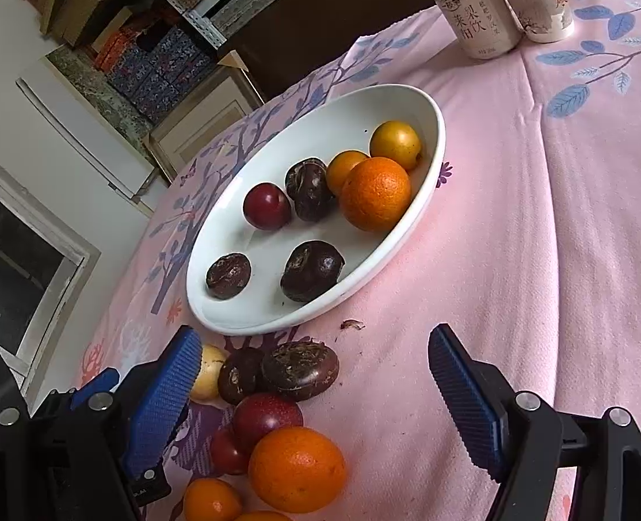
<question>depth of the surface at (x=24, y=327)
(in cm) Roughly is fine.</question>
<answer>115 cm</answer>
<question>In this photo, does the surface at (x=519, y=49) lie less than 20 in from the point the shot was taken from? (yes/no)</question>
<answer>Yes</answer>
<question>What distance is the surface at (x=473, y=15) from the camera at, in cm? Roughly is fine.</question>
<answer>24 cm</answer>
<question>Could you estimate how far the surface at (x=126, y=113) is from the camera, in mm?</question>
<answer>1407 mm</answer>
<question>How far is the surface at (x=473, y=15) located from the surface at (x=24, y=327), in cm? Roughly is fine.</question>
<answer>180 cm</answer>
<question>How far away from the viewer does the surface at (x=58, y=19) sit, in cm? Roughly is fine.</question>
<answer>100 cm</answer>
